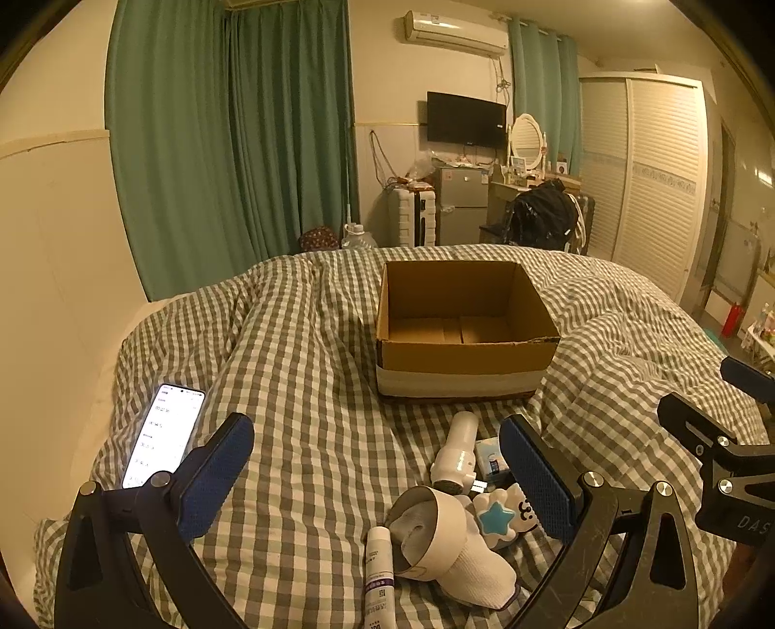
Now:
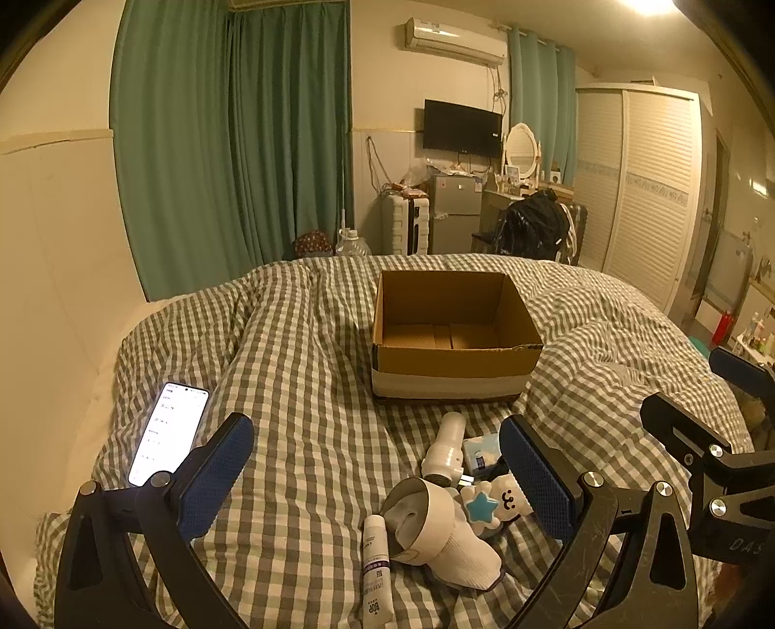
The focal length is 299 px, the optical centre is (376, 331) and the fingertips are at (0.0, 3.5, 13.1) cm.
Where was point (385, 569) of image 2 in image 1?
[389, 588]
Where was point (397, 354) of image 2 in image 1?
[403, 350]
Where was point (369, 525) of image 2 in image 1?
[373, 538]
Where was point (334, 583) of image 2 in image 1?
[333, 603]
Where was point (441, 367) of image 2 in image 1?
[450, 363]
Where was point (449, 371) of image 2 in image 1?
[459, 367]
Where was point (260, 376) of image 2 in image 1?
[255, 376]
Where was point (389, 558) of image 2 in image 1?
[394, 575]
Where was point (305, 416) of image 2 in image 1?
[304, 419]
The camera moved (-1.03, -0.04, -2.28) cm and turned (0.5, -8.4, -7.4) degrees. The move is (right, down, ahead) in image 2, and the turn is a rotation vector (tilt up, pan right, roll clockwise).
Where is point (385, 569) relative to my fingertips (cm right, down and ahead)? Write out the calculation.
In image 1: (389, 588)
Lens distortion: too large to triangulate
Estimated depth: about 17.4 cm
Right of the camera: about 0.7 cm
Down from the camera: about 18.2 cm
From the fingertips = (right, down, depth) - fingertips = (0.7, 18.2, 17.4) - (0.0, 3.5, 13.1) = (0.7, 14.7, 4.3) cm
Is that point where the fingertips would close? no
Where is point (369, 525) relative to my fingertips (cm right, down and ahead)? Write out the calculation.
In image 1: (373, 538)
Lens distortion: too large to triangulate
Estimated depth: about 22.7 cm
Right of the camera: about -0.6 cm
Down from the camera: about 17.5 cm
From the fingertips = (right, down, depth) - fingertips = (-0.6, 17.5, 22.7) - (0.0, 3.5, 13.1) = (-0.6, 14.0, 9.6) cm
Is that point where the fingertips would close? no
